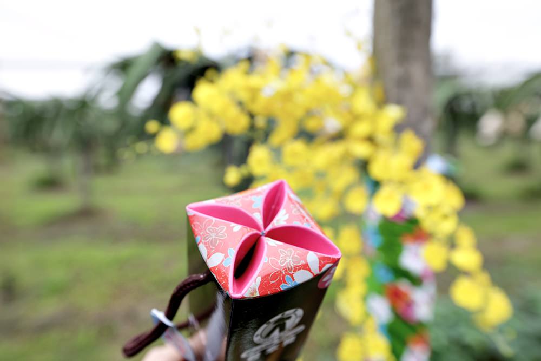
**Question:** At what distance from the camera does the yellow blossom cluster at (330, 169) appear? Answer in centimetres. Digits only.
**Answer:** 50.8

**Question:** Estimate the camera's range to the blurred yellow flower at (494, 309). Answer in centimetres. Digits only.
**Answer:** 52.4

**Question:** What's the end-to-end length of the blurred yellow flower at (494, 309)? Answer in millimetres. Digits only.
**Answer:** 55

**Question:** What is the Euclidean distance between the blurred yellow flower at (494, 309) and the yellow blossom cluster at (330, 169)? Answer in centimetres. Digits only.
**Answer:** 28.1

